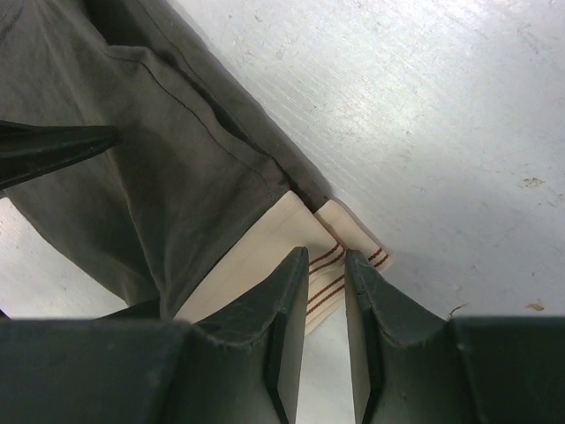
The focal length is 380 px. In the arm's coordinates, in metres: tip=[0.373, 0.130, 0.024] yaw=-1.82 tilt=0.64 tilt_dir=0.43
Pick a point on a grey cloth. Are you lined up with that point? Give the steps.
Grey cloth: at (144, 212)
Spot straight below the gripper: (330, 252)
Error right in the image ≈ -0.098 m
Error up in the image ≈ 0.002 m
Image right, in the arm's axes = (cos(yaw), sin(yaw)) = (cos(-1.82), sin(-1.82)) = (-0.247, -0.969)
Image up, in the arm's axes = (-sin(yaw), cos(yaw)) = (0.969, -0.247)
Move = error right × image right + error up × image up = -0.098 × (-0.247, -0.969) + 0.002 × (0.969, -0.247) = (0.026, 0.094) m
Goal = tip + move = (0.373, 0.130) + (0.026, 0.094) = (0.399, 0.224) m
Distance to move = √(0.026² + 0.094²) = 0.098 m
Lined up (within 0.02 m)? 0.098 ≥ 0.02, so no
